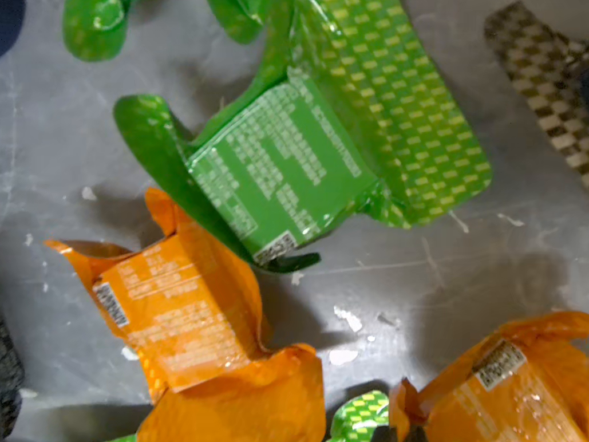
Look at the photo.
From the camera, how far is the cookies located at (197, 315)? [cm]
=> 12.5
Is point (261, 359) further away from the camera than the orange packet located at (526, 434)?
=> Yes
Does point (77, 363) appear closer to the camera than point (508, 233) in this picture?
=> No
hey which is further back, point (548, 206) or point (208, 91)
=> point (208, 91)
